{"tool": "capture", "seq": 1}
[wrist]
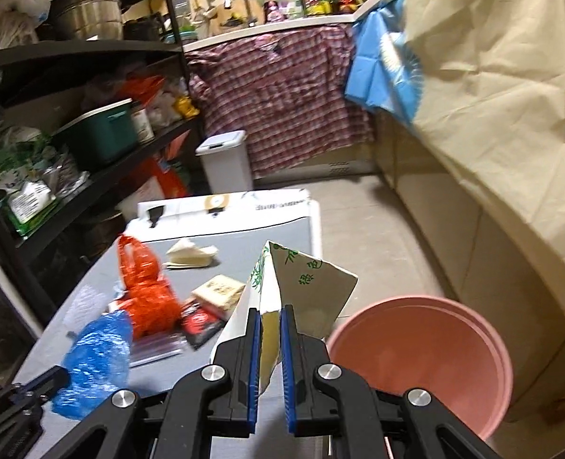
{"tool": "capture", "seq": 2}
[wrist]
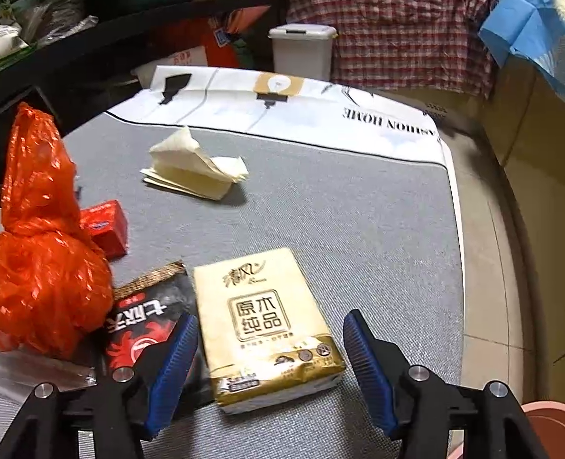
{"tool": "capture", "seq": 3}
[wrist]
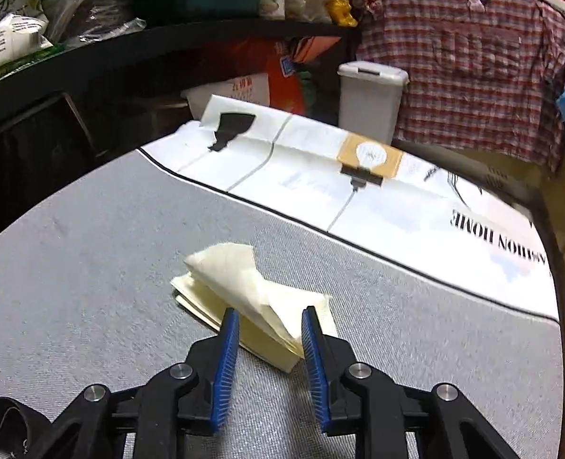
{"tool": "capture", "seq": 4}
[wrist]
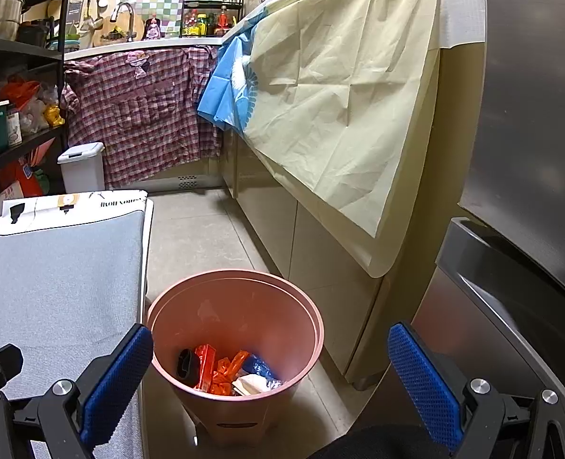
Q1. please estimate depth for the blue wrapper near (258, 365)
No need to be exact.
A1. about 21in

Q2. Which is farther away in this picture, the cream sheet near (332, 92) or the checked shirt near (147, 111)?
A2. the checked shirt

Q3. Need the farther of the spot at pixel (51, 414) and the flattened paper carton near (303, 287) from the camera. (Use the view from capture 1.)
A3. the spot at pixel (51, 414)

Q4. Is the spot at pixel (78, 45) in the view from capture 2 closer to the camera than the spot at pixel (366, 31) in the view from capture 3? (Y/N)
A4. Y

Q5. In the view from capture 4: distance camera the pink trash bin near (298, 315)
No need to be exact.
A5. about 17in

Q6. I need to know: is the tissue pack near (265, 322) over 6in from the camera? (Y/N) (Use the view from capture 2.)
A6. N

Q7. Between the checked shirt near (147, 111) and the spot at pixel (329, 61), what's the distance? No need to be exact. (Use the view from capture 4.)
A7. about 45in

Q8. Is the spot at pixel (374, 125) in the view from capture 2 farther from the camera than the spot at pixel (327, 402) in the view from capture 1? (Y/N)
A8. Y

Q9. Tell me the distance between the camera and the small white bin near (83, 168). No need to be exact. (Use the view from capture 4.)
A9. about 40in

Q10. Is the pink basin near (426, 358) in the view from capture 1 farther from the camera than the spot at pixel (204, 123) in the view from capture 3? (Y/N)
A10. Y

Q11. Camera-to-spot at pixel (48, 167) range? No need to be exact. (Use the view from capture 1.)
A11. about 20in

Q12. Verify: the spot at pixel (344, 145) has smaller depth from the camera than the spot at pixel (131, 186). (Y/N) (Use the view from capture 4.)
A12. Y

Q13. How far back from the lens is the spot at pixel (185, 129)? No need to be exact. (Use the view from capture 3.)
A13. about 14in

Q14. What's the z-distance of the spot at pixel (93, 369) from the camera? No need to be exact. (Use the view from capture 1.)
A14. about 7in

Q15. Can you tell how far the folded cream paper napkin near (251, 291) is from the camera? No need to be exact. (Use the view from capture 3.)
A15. about 5in

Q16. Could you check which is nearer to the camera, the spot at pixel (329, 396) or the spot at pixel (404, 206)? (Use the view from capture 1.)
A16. the spot at pixel (329, 396)

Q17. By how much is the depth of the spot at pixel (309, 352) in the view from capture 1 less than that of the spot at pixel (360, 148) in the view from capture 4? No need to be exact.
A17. 8in

